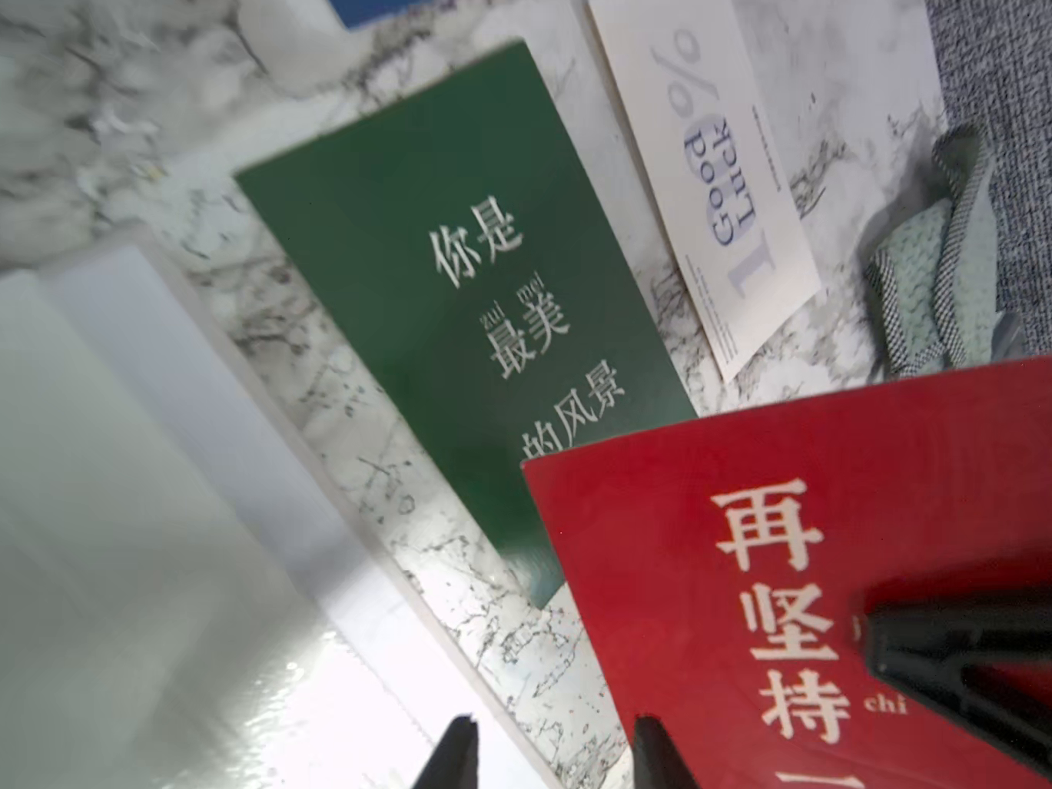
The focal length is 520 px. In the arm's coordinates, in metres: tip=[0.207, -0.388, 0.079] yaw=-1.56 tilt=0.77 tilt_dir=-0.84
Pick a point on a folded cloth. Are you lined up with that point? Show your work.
Folded cloth: pixel (943, 259)
Where the gripper would land if it went straight down: (419, 644)
Error right in the picture ≈ 0.315 m
Error up in the picture ≈ 0.160 m
Picture right, in the arm's axes = (cos(yaw), sin(yaw)) = (cos(-1.56), sin(-1.56)) = (0.011, -1.000)
Picture up, in the arm's axes = (-sin(yaw), cos(yaw)) = (1.000, 0.011)
Move = error right · picture right + error up · picture up = 0.315 · (0.011, -1.000) + 0.160 · (1.000, 0.011) = (0.163, -0.313) m
Target = tip + move = (0.207, -0.388) + (0.163, -0.313) = (0.370, -0.701) m
Length of the move = √(0.163² + (-0.313)²) = 0.353 m
Lined up (within 0.02 m)? 0.353 ≥ 0.02, so no
